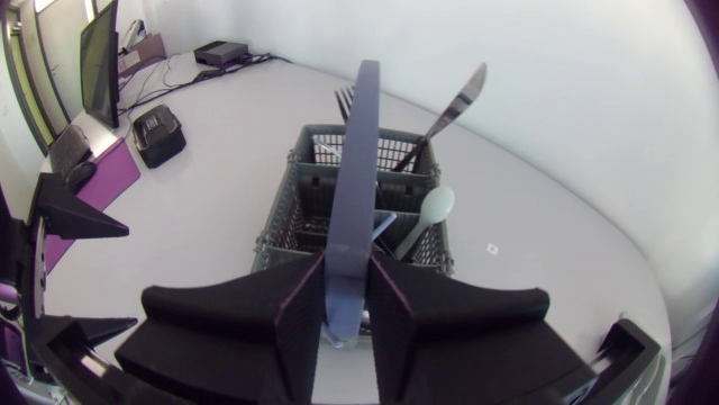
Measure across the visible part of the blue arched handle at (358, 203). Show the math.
True size: about 1.7 cm
Endpoints: (332, 200), (374, 206)
Size in pixels = sqrt((374 - 332)^2 + (206 - 200)^2) = 42 px
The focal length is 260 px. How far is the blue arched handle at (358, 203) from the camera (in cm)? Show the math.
Distance from the camera = focal length * true size / size in pixels = 260 * 1.7 / 42 = 10.5 cm
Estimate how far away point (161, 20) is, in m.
1.162
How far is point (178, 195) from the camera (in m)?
0.365
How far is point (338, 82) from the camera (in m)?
0.630
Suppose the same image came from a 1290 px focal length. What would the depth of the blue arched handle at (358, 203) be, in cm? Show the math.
Distance from the camera = focal length * true size / size in pixels = 1290 * 1.7 / 42 = 52.2 cm
